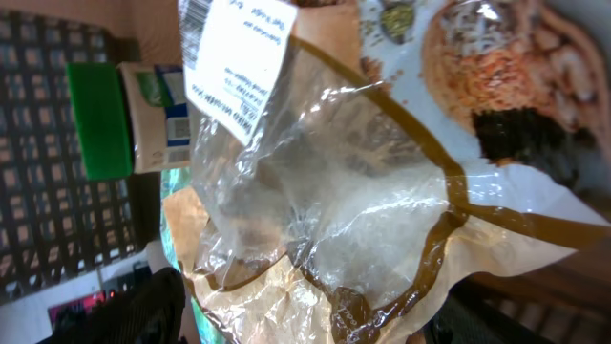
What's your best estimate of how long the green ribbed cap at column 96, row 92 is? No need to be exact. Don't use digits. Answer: six centimetres
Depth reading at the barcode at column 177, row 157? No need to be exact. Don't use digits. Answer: eighteen centimetres
